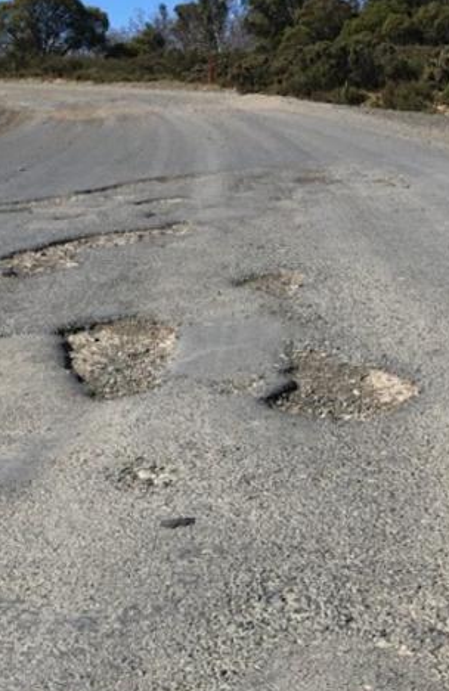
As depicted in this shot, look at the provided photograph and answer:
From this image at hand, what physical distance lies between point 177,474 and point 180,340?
176cm

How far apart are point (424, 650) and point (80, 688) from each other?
794mm

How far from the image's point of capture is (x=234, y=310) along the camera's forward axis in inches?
241

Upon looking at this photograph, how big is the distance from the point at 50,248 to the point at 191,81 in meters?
29.3

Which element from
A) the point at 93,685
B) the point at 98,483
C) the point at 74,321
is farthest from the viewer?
the point at 74,321

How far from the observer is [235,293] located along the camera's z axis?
21.4 ft

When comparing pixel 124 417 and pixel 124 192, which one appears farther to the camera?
pixel 124 192

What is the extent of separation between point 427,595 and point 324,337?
2.58 meters

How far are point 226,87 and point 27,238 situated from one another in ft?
84.9

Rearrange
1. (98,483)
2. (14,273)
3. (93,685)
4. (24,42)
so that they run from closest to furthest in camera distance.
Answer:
(93,685) → (98,483) → (14,273) → (24,42)

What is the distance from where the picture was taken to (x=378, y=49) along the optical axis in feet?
104

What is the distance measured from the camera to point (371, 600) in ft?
9.85

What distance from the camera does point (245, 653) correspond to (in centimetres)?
276

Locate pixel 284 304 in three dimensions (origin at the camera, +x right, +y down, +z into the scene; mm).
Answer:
(305, -203, 6202)

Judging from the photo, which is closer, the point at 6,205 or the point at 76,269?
the point at 76,269

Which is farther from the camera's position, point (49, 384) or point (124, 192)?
point (124, 192)

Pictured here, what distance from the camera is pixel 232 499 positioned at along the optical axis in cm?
373

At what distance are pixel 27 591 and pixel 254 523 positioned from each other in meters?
0.73

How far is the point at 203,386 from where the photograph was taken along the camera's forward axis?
4.91m

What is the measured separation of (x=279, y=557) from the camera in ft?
10.8

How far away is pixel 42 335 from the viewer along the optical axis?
585 cm

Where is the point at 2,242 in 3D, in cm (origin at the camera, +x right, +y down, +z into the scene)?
(-152, -70, 843)

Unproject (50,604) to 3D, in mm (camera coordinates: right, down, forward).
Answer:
(-449, 669, 3079)
